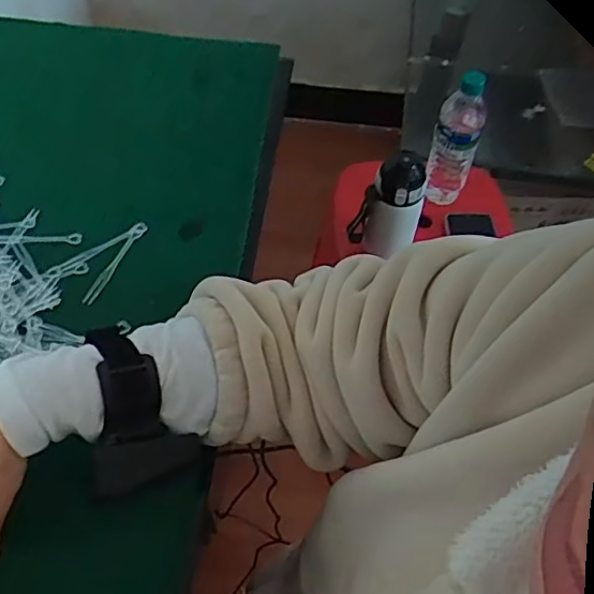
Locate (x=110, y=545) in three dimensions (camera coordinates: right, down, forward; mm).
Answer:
(-142, 190, 474)

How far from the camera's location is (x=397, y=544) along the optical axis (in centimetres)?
33.9

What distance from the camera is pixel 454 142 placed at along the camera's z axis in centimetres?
86.9

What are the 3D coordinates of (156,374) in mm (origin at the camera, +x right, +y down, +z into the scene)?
(-89, 49, 392)

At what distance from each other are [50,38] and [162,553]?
0.598 metres

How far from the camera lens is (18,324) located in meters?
0.481

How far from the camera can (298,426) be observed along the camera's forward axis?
42.7 centimetres

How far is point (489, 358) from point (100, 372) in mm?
228

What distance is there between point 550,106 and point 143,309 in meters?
0.857

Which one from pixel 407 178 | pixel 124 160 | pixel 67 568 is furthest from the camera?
pixel 124 160

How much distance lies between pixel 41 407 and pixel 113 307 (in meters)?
0.811

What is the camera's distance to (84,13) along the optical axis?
1522 mm

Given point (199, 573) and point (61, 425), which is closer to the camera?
point (61, 425)

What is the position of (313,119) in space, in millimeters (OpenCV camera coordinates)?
(45, -484, 1688)

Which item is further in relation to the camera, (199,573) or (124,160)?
(124,160)

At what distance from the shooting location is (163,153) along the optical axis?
912 mm

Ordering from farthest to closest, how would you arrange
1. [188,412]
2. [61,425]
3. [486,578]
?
[188,412]
[61,425]
[486,578]

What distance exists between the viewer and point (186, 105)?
0.808 m

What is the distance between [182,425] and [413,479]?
0.158m

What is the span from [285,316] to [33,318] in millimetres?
208

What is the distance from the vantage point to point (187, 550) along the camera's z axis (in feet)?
1.595

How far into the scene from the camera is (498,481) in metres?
0.270
